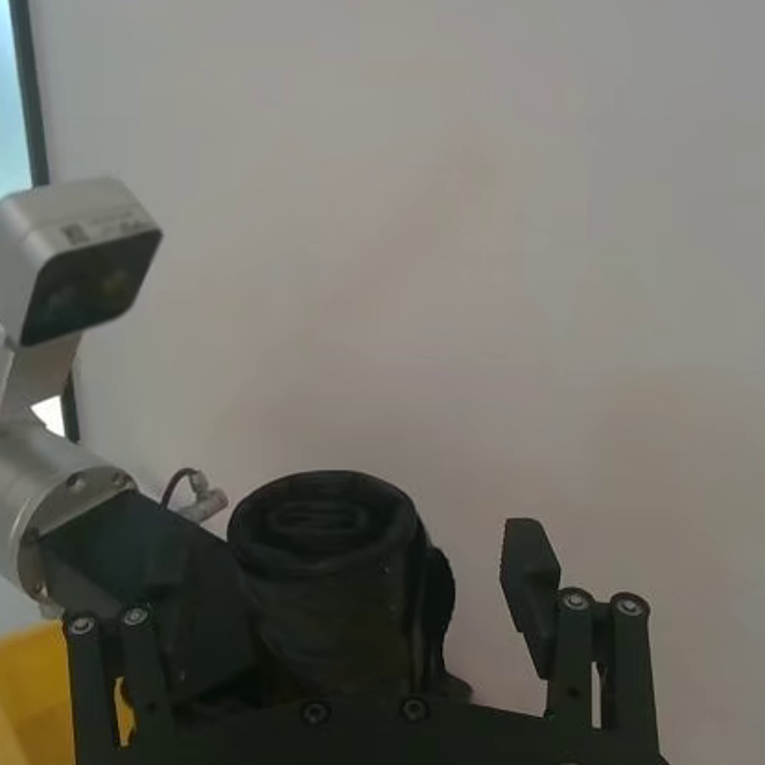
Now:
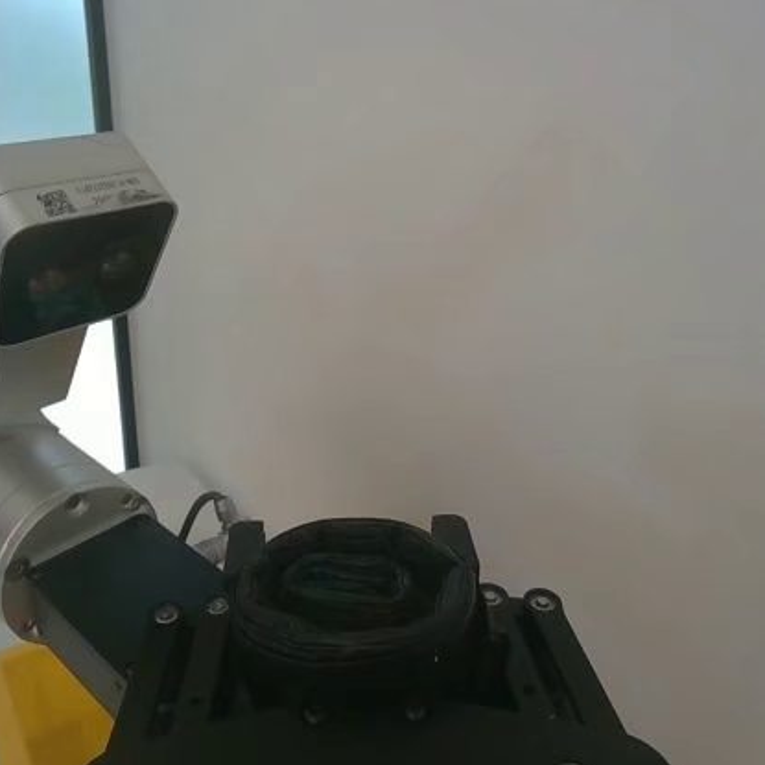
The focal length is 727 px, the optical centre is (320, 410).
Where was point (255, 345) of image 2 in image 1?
[197, 350]
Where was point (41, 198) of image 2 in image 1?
[64, 230]
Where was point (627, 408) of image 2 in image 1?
[527, 384]
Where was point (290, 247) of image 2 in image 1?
[227, 258]
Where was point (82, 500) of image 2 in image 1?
[79, 478]
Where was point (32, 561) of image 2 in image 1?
[41, 531]
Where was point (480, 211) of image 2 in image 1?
[397, 222]
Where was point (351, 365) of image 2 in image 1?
[289, 364]
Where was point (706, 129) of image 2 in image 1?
[574, 155]
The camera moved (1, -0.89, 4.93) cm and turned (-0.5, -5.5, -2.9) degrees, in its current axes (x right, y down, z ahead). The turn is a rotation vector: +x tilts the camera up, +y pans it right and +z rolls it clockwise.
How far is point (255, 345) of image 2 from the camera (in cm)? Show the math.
Same point in image 1: (197, 350)
Lens distortion: small
Without the rotation = (197, 350) rotated by (0.5, 5.5, 2.9) degrees = (271, 340)
Shift in x = 271 - 255 = 16 px
Pixels from centre = 271 - 320 = -49 px
Depth = (focal length * move right - pixels from centre * move ahead) / shift = (727 * 1 - (-49) * 4.93) / 16 = (727 - (-241.57)) / 16 = 968.57 / 16 = 60.5 cm
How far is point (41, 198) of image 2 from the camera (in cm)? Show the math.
Same point in image 1: (64, 230)
Lens distortion: small
Without the rotation = (64, 230) rotated by (0.5, 5.5, 2.9) degrees = (149, 218)
Shift in x = 149 - 41 = 108 px
Pixels from centre = 149 - 320 = -171 px
Depth = (focal length * move right - pixels from centre * move ahead) / shift = (727 * 1 - (-171) * 4.93) / 108 = (727 - (-843.03)) / 108 = 1570.03 / 108 = 14.5 cm
